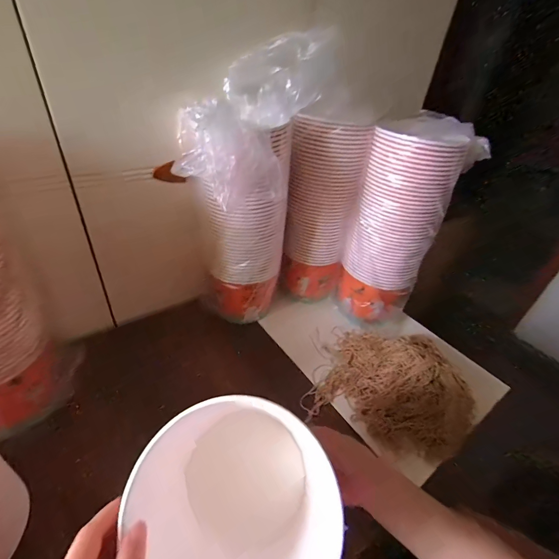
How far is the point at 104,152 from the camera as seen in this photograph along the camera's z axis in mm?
842

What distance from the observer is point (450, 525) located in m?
0.36

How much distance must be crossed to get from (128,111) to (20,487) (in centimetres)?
82.0

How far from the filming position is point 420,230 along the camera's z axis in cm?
61.4

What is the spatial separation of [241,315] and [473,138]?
21.50 inches

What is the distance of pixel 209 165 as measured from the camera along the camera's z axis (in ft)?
1.34

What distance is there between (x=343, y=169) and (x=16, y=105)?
734 mm

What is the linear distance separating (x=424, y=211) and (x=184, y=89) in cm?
65.5

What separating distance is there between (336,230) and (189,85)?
0.53 metres

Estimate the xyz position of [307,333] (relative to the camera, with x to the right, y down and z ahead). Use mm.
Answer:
(65, 124, 733)

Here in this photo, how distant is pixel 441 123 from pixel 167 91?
25.65 inches

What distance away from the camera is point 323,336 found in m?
0.73

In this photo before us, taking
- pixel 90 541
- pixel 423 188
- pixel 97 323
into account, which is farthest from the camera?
pixel 97 323

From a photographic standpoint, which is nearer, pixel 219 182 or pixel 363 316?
pixel 219 182

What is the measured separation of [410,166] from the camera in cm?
54.4

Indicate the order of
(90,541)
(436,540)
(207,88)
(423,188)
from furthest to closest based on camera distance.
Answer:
(207,88)
(423,188)
(436,540)
(90,541)

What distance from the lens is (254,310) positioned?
2.297ft

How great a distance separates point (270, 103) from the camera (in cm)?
49.7

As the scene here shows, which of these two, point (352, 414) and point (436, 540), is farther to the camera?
point (352, 414)

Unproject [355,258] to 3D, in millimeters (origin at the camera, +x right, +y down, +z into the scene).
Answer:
(164, -44, 684)

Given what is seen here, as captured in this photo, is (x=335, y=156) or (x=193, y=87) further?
(x=193, y=87)

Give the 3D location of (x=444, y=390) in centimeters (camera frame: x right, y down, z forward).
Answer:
(29.9, 20.0, 57.6)

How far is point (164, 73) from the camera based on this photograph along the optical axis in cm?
77.8
